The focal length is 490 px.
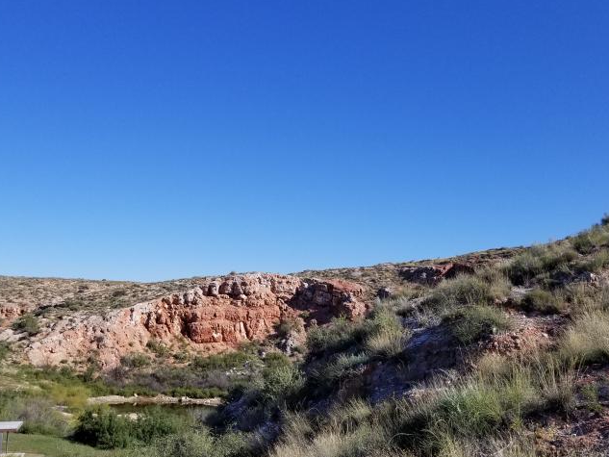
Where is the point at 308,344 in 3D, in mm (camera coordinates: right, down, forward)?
(101, 3125, 12970)

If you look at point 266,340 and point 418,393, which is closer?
point 418,393

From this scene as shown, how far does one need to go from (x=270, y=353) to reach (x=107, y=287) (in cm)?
1991

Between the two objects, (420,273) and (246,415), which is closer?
(246,415)

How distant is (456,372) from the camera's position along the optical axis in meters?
6.77

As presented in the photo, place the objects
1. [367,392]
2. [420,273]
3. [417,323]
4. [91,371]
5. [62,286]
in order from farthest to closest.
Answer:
[62,286] → [420,273] → [91,371] → [417,323] → [367,392]

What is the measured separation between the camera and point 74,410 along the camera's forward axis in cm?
2516

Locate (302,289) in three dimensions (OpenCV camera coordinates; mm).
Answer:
(-179, 5537, 43928)

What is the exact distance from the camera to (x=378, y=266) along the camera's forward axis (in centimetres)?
5053

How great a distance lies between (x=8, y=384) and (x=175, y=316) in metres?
15.1

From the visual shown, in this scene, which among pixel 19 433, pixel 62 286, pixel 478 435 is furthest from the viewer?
pixel 62 286

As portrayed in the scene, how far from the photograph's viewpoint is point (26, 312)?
39338 mm

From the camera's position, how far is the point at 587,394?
4946 mm

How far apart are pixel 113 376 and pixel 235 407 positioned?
81.1ft

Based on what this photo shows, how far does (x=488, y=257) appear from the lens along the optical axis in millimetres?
38950

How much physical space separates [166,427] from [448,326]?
14.8m

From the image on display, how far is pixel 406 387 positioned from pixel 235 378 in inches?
1166

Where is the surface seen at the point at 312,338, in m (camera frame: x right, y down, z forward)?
(0.20, 2.91, 12.79)

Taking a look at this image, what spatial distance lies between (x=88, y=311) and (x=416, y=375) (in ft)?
120

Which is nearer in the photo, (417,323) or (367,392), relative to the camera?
(367,392)

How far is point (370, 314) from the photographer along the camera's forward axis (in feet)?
43.3

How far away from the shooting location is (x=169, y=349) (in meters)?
38.7

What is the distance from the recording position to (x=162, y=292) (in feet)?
142
